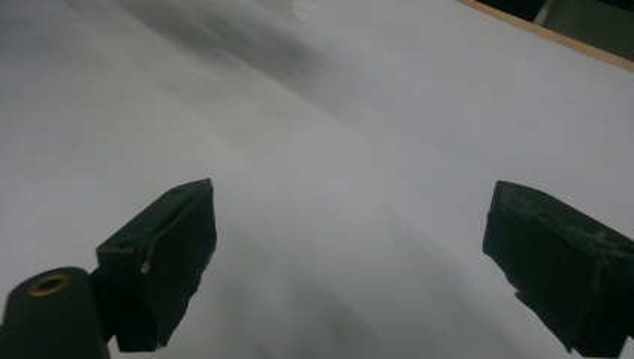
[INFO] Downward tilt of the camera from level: 50 degrees
